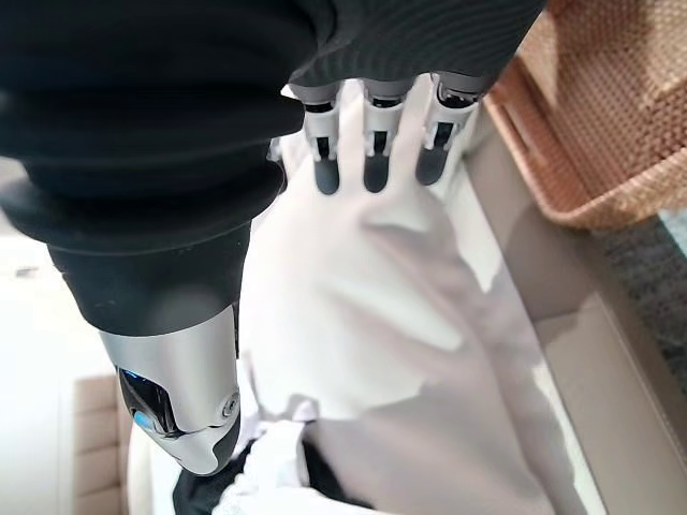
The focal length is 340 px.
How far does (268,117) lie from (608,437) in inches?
15.48

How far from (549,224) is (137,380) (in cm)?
39.1

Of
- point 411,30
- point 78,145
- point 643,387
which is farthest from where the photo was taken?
point 643,387

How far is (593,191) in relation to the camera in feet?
1.23

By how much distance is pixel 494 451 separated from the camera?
312 millimetres

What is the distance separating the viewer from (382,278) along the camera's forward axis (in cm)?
36.1

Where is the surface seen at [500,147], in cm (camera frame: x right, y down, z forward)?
(19.5, -14.4, 38.9)

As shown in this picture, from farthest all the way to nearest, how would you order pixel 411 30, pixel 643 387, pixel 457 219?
pixel 457 219
pixel 643 387
pixel 411 30

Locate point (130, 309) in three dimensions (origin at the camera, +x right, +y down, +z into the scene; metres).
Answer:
(-0.035, 0.006, 0.060)

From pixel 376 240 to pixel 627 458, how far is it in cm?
29.6

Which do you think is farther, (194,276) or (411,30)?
(411,30)

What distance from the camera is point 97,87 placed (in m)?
0.04

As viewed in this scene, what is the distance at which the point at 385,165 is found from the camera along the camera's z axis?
158mm

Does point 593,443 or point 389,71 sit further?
point 593,443

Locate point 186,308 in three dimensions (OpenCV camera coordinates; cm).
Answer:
(-2.7, 0.6, 6.3)

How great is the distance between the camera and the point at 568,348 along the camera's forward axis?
0.33 metres

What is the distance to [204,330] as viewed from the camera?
67mm

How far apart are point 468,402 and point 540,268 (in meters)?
0.15

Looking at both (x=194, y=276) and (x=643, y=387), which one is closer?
(x=194, y=276)

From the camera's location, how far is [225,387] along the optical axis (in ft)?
0.25

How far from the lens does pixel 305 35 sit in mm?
59

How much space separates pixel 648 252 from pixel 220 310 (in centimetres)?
57.4

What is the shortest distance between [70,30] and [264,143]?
31 millimetres
